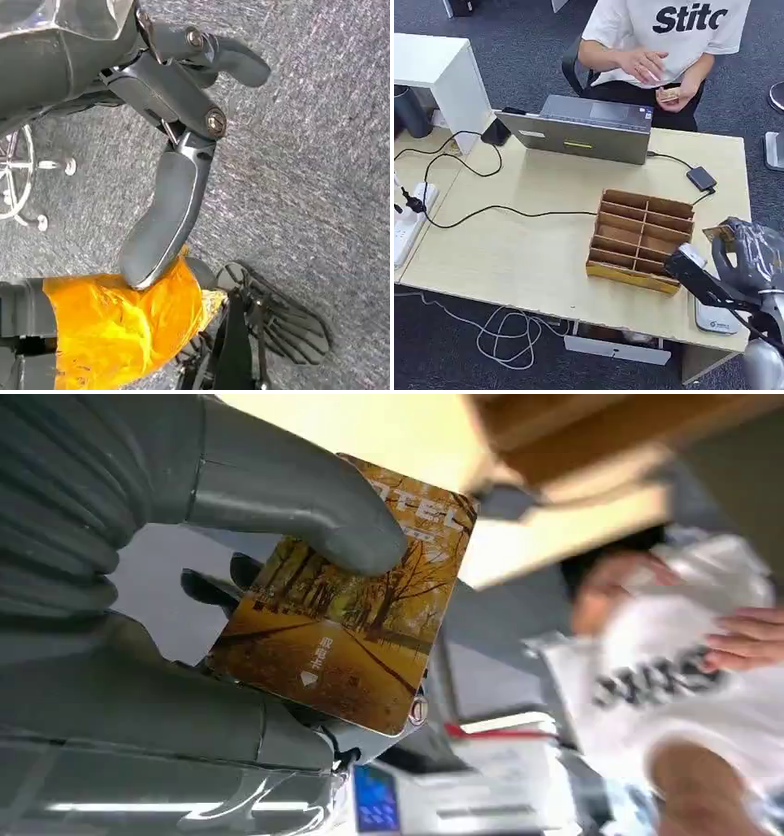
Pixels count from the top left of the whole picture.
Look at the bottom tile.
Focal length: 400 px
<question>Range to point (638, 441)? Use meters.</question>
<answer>0.203</answer>
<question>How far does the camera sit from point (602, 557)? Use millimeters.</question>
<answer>741</answer>
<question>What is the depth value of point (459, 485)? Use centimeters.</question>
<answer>41.1</answer>
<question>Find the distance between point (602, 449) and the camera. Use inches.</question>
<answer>8.3</answer>
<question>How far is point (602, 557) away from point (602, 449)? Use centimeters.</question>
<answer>60.0</answer>
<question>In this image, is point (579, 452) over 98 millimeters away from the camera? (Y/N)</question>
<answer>Y</answer>
